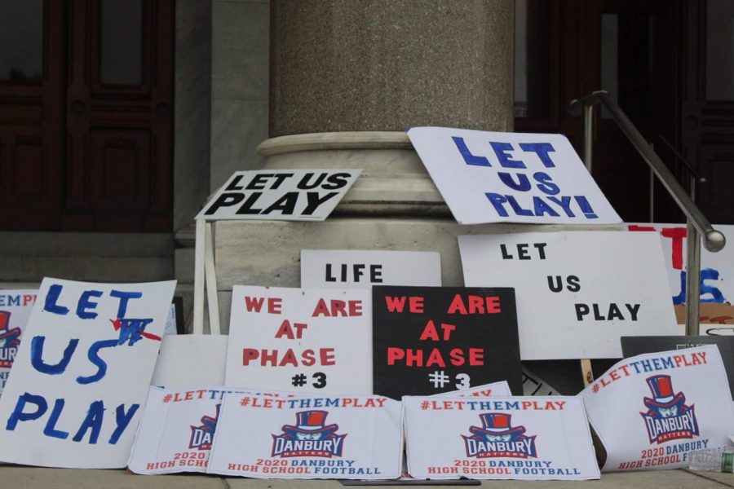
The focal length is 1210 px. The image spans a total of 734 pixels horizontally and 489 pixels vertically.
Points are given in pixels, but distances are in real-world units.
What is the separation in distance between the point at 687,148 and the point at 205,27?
4582mm

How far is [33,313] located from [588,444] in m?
2.42

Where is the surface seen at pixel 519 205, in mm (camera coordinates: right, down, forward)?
(725, -184, 5754)

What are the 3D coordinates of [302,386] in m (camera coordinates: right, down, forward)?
(-0.27, 0.60, 5.11)

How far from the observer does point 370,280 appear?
5609 mm

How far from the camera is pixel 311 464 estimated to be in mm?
4562

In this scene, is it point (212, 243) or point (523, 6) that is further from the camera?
point (523, 6)

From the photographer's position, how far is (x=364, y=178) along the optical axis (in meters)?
5.95

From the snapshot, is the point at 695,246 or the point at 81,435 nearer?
the point at 81,435

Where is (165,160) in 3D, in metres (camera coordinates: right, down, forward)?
(-1.72, -0.71, 10.35)

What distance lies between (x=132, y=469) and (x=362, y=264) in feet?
5.04

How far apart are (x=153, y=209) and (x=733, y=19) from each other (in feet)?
18.9

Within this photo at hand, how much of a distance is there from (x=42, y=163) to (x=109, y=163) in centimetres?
56

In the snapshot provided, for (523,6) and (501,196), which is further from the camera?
(523,6)

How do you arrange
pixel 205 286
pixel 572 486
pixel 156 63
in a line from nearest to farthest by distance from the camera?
pixel 572 486, pixel 205 286, pixel 156 63

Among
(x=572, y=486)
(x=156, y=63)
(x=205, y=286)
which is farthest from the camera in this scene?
(x=156, y=63)

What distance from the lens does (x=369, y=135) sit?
6000 millimetres

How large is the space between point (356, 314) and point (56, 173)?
5.57 meters

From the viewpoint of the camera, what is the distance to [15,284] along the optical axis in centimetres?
898

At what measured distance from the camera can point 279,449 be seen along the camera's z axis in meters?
4.61

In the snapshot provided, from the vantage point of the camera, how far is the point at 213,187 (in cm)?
984

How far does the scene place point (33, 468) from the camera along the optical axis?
4789 millimetres

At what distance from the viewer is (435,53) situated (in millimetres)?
6035
